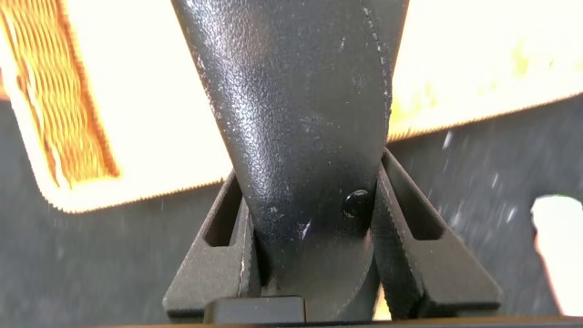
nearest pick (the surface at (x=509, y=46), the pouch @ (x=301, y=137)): The pouch @ (x=301, y=137).
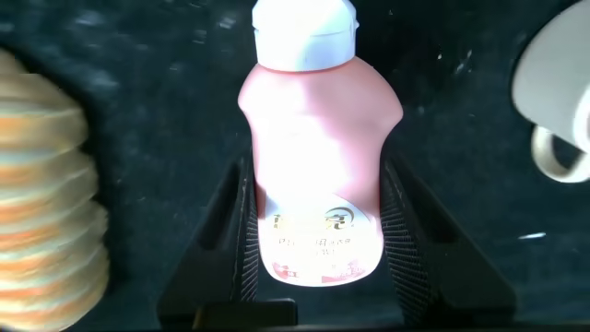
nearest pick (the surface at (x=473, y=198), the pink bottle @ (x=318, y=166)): The pink bottle @ (x=318, y=166).
